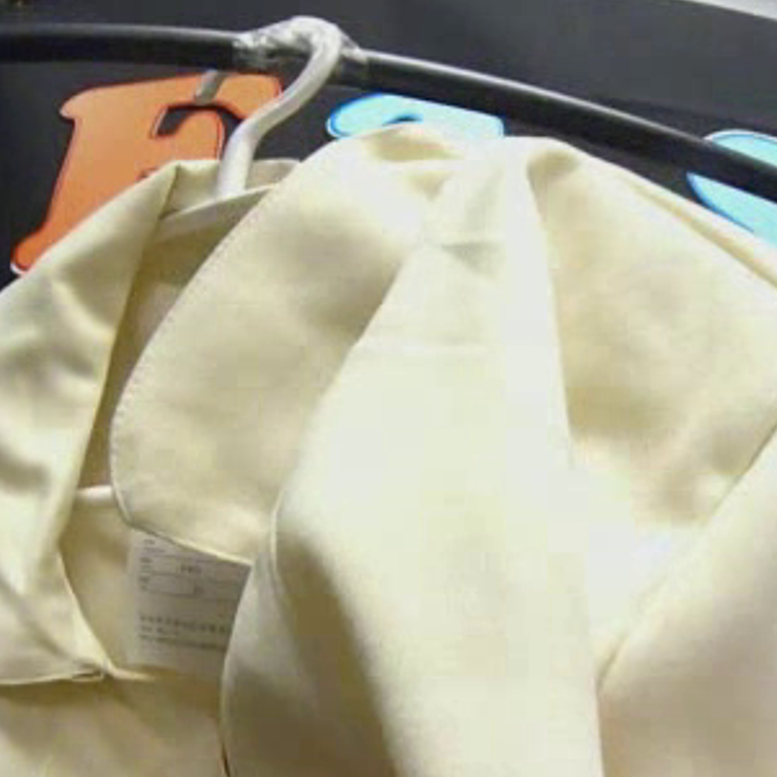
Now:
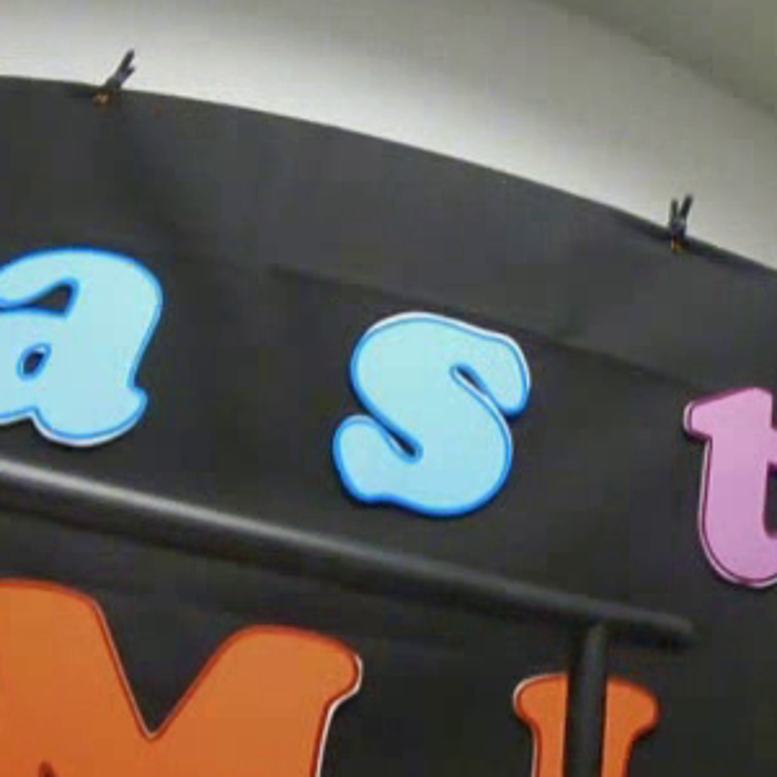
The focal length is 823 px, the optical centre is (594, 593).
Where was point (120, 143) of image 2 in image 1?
[414, 7]
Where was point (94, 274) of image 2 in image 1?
[428, 109]
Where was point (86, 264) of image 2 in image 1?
[414, 103]
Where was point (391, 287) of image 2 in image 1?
[707, 110]
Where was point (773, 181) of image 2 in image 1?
out of view
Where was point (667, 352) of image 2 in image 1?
out of view
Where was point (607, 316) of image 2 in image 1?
out of view
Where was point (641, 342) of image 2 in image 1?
out of view
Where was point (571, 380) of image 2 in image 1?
out of view
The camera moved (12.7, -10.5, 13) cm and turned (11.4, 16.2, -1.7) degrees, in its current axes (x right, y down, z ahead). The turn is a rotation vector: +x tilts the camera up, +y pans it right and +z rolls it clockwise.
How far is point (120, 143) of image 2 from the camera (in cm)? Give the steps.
In image 1: (414, 7)
Lens distortion: too large to triangulate
Depth by eye: about 72.0 cm
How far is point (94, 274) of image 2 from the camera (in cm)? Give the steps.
In image 1: (428, 109)
Lens distortion: too large to triangulate
Depth by eye: about 69.6 cm
